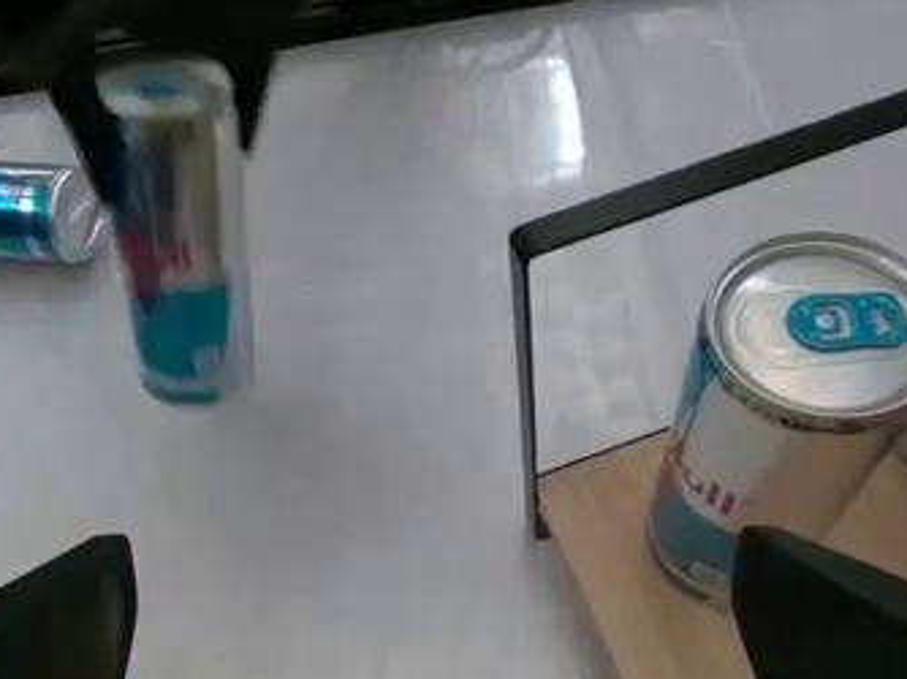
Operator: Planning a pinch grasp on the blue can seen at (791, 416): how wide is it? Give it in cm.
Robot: approx. 5.3 cm
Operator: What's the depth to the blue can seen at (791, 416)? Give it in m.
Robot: approx. 0.192 m
